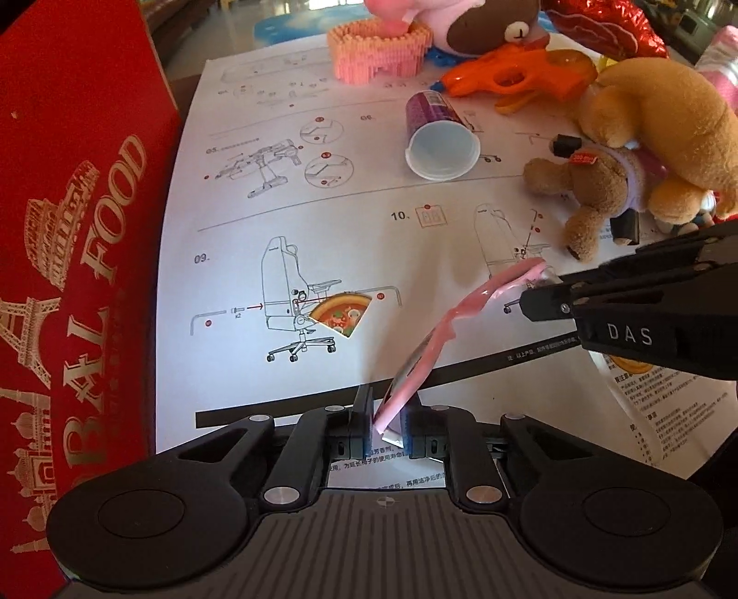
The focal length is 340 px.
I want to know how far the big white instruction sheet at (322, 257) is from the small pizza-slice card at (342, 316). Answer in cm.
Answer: Somewhere around 4.2 cm.
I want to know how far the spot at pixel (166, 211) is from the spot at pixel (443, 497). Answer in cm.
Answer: Somewhere around 27.2 cm.
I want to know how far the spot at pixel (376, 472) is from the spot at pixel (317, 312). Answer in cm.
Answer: Somewhere around 9.1 cm.
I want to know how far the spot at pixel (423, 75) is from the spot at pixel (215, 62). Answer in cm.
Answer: Somewhere around 27.3 cm.
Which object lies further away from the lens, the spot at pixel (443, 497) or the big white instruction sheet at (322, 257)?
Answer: Farther: the big white instruction sheet at (322, 257)
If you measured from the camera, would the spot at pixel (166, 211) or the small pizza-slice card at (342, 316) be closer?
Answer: I'd say the small pizza-slice card at (342, 316).
